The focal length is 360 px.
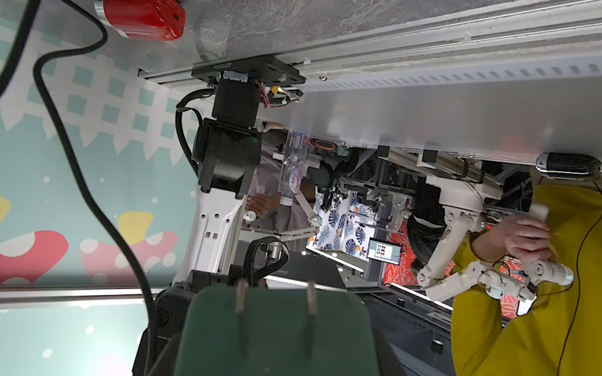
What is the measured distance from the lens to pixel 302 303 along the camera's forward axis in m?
0.08

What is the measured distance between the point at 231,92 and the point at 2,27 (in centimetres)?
42.1

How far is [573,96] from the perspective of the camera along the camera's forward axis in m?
0.34

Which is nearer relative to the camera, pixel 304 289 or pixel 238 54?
pixel 304 289

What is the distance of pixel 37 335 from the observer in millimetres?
649

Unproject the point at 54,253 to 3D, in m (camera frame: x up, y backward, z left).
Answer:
(-0.113, -0.642, 0.463)

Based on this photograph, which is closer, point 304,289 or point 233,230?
point 304,289

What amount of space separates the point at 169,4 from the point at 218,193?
24.5 cm

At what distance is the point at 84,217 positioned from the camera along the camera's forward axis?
2.193 feet

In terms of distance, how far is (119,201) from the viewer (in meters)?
0.71

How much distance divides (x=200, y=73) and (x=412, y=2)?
36.2cm

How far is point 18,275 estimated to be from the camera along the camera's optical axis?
1.994 ft

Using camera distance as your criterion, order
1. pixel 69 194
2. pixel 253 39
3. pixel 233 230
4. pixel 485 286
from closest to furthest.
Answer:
1. pixel 253 39
2. pixel 233 230
3. pixel 69 194
4. pixel 485 286

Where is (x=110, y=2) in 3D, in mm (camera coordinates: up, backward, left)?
(144, -277, 159)

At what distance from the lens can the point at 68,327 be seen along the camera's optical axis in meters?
0.69

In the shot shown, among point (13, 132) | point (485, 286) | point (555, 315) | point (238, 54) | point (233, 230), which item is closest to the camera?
point (238, 54)

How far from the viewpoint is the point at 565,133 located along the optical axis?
0.46 meters

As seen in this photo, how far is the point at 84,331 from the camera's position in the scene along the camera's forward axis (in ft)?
2.32

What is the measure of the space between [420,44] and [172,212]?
65.5 centimetres

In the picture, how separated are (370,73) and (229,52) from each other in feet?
0.55

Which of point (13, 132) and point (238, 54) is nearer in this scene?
point (238, 54)

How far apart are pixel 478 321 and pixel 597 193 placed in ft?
1.12

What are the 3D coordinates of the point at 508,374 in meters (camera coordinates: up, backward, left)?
(-0.347, -0.792, -0.413)
